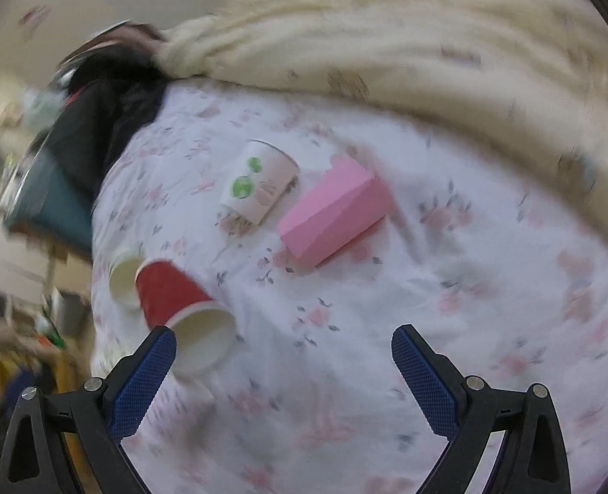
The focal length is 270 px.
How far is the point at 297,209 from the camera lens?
9.45 inches

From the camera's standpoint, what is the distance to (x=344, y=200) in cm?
21.9

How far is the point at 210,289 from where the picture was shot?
293 millimetres

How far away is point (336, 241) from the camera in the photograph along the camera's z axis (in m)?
0.240

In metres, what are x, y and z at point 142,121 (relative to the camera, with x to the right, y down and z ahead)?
(-0.422, -0.339, 0.560)

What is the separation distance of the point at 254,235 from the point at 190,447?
26.3 centimetres

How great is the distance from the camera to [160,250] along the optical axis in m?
0.345

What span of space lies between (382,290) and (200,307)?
6.28 inches

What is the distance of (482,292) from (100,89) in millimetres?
1033

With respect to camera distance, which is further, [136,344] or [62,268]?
[62,268]

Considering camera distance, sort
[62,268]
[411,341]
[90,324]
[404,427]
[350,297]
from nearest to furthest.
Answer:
[411,341] → [404,427] → [350,297] → [90,324] → [62,268]

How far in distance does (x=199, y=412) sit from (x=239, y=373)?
0.192 ft

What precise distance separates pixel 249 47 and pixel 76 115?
0.513 metres

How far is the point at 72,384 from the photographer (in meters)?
0.957

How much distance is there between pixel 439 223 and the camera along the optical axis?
0.225 m

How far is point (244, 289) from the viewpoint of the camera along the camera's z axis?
0.278 meters

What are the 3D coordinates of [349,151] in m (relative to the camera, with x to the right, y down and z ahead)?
(0.054, -0.110, 0.295)

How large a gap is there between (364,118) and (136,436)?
1.686 feet

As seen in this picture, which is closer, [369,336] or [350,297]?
[369,336]

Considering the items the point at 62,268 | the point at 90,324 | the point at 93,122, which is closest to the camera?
the point at 93,122

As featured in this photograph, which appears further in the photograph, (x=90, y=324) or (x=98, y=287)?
(x=90, y=324)

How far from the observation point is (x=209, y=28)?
46.8cm

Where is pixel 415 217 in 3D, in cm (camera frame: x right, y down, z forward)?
(10.6, -2.8, 23.8)
